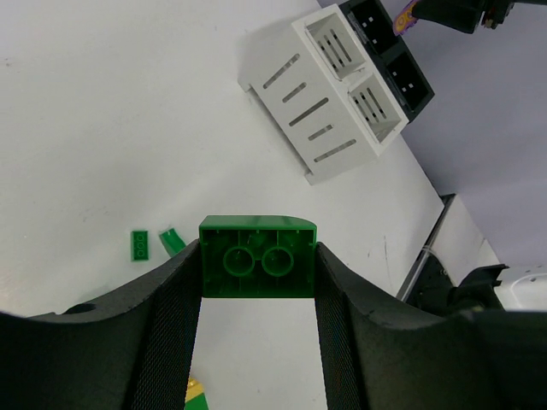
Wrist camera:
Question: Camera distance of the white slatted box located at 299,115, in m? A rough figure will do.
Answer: Roughly 0.45 meters from the viewpoint.

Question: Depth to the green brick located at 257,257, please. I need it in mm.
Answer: That's 135 millimeters.

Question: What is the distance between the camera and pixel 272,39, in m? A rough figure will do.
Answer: It's roughly 0.54 meters from the lens.

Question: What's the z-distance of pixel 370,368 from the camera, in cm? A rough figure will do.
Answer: It's about 6 centimeters away.

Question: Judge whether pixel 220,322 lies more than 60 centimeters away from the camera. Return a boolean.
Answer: false

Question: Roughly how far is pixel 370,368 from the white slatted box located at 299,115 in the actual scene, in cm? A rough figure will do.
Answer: About 42 centimeters apart.

